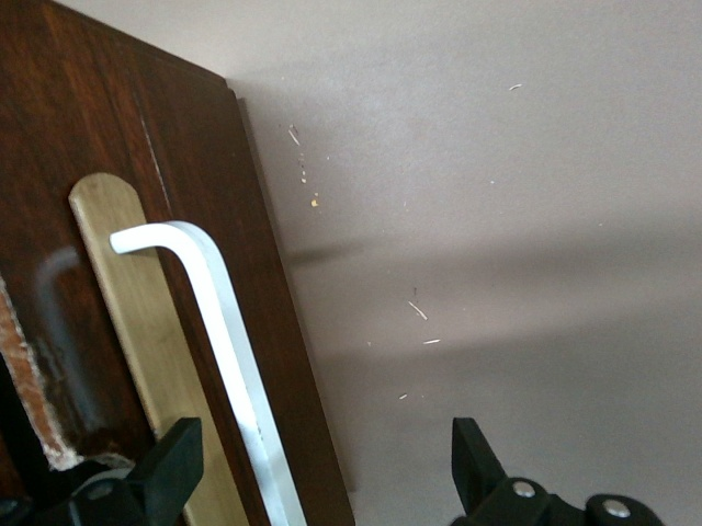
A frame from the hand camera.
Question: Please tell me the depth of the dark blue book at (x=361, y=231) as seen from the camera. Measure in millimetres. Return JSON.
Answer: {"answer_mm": null}

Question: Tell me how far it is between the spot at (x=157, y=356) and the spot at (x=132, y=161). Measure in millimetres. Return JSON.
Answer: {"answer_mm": 77}

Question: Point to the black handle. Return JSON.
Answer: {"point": null}

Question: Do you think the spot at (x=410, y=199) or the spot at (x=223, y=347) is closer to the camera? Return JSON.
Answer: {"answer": "spot at (x=223, y=347)"}

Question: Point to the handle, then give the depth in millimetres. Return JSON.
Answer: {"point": [236, 363], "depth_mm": 144}

